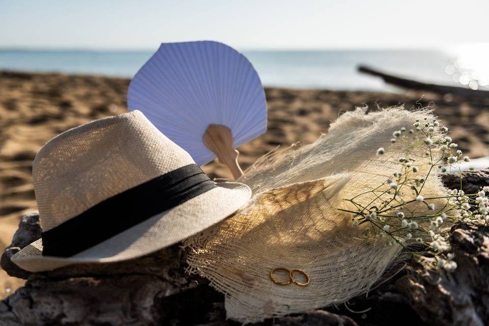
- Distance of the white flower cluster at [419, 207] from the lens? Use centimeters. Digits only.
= 69.9
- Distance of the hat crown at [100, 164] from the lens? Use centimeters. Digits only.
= 63.0
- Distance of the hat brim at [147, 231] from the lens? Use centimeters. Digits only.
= 59.3
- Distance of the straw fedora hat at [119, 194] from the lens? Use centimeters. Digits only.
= 61.4
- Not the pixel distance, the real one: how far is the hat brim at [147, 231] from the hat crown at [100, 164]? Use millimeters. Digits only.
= 99
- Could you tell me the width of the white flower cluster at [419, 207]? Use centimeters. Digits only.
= 15.5
